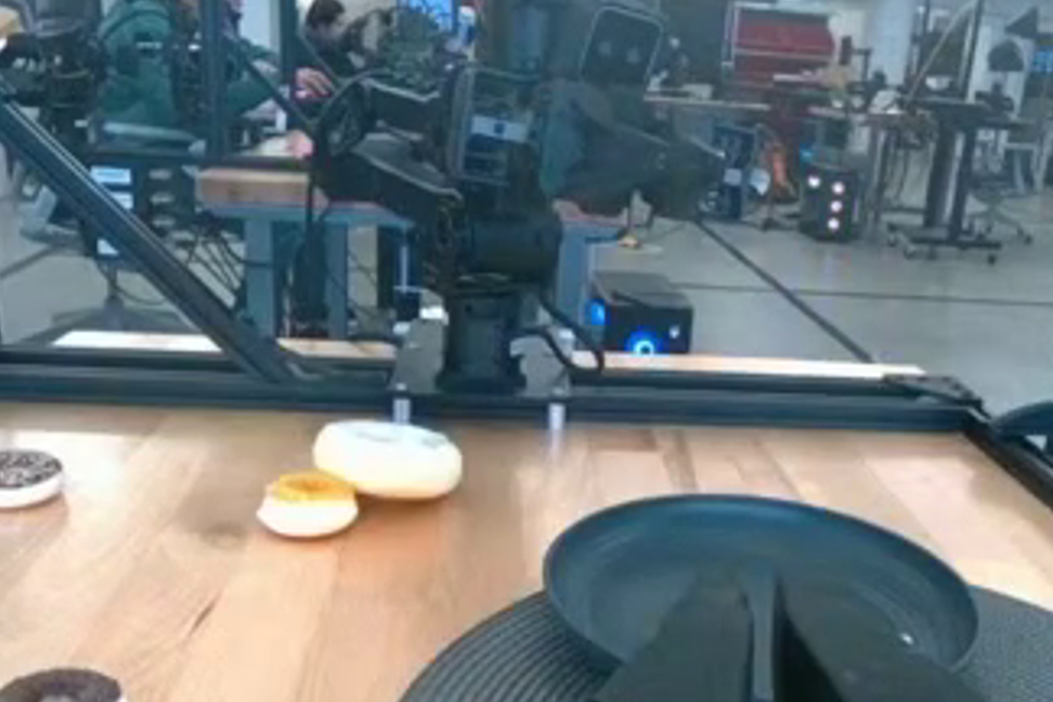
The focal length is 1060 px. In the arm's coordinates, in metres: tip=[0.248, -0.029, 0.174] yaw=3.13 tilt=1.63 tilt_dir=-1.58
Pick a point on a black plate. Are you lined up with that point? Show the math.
Black plate: at (632, 554)
Spot straight below the gripper: below the picture
Gap right in the picture ~ -0.003 m
Gap up in the picture ~ 0.377 m
Picture right, in the arm's axes = (cos(yaw), sin(yaw)) = (cos(3.13), sin(3.13)) = (-1.000, 0.012)
Picture up, in the arm's axes = (-sin(yaw), cos(yaw)) = (-0.012, -1.000)
Move = gap right * picture right + gap up * picture up = -0.003 * (-1.000, 0.012) + 0.377 * (-0.012, -1.000) = (-0.002, -0.377) m
Target = tip + move = (0.248, -0.029) + (-0.002, -0.377) = (0.246, -0.406) m
Distance to move = sqrt((-0.002)**2 + (-0.377)**2) = 0.377 m
Lined up (within 0.02 m)? 0.377 >= 0.02, so no
